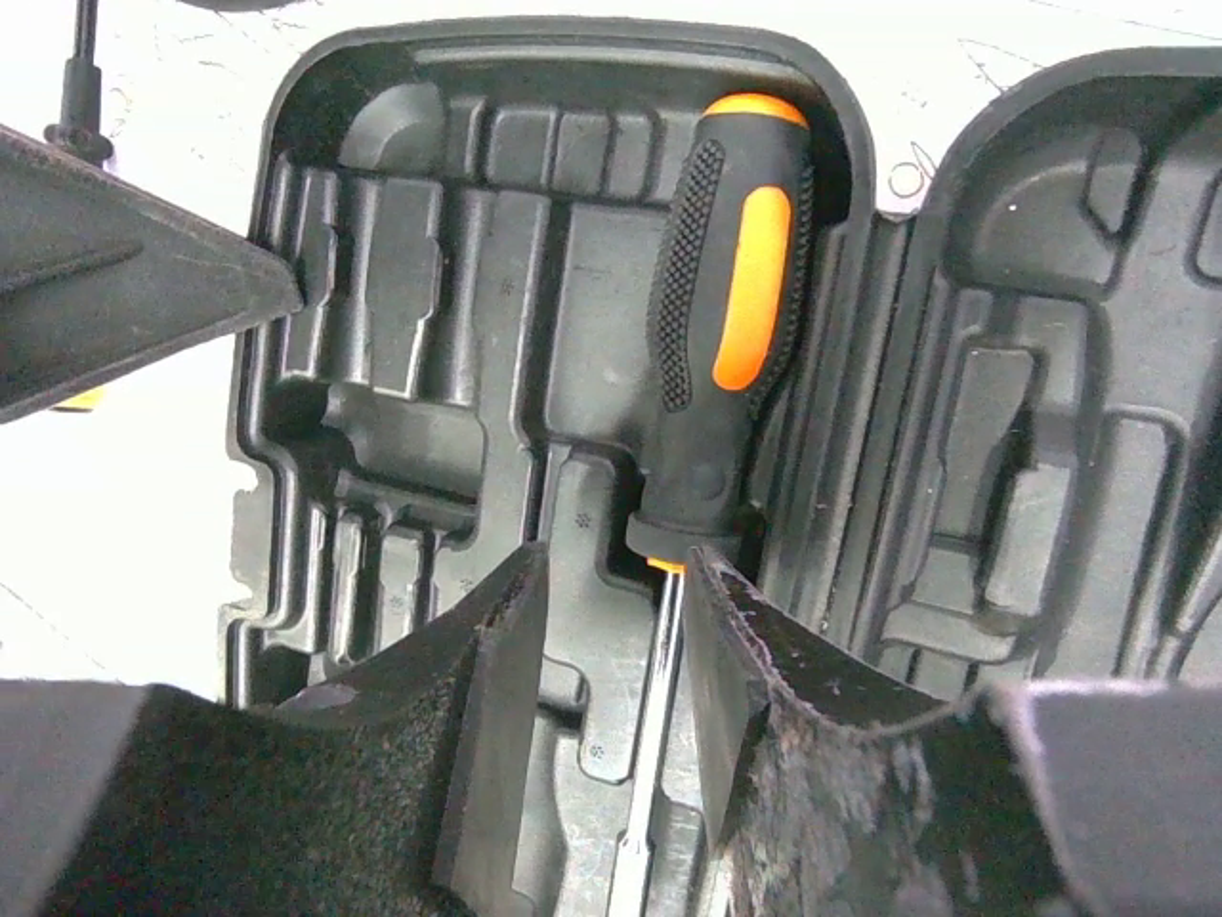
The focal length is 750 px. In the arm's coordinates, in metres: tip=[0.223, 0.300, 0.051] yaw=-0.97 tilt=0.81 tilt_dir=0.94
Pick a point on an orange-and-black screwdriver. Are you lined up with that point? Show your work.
Orange-and-black screwdriver: pixel (736, 243)
Going straight down, the gripper lands at: (635, 545)
Gap right in the picture ≈ 0.022 m
Gap up in the picture ≈ 0.062 m
Picture right, in the arm's axes = (cos(yaw), sin(yaw)) = (cos(-0.97), sin(-0.97)) = (0.565, -0.825)
Picture up, in the arm's axes = (-sin(yaw), cos(yaw)) = (0.825, 0.565)
Move = gap right · picture right + gap up · picture up = 0.022 · (0.565, -0.825) + 0.062 · (0.825, 0.565) = (0.064, 0.017) m
Goal = tip + move = (0.223, 0.300) + (0.064, 0.017) = (0.287, 0.317) m
Length of the move = √(0.064² + 0.017²) = 0.066 m
Lined up (within 0.02 m)? 0.066 ≥ 0.02, so no
